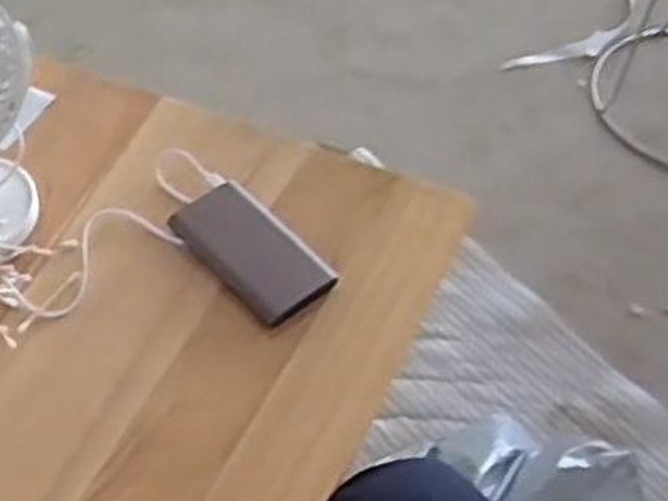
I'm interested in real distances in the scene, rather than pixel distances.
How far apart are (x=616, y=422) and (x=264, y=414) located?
28.15 inches

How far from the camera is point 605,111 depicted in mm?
1716

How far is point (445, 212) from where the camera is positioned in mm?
827

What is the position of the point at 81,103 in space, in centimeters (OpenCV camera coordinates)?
(-23.2, -13.4, 89.7)

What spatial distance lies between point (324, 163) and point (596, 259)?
688mm

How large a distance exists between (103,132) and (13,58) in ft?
0.55

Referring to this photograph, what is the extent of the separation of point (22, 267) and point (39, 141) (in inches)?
5.50

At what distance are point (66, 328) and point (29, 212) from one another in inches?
4.71

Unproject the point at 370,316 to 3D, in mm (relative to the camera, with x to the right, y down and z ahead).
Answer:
(23, 50, 756)

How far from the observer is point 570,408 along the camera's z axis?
1308 mm

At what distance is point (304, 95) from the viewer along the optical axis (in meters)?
1.60

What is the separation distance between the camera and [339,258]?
0.80 m

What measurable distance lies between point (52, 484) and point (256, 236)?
10.10 inches

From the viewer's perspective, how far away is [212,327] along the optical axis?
750 mm

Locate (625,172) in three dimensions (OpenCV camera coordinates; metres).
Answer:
(0.390, -0.104, 1.465)

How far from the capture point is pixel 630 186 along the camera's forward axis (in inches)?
56.78

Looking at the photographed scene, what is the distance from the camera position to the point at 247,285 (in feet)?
2.53

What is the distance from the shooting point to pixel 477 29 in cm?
184.1
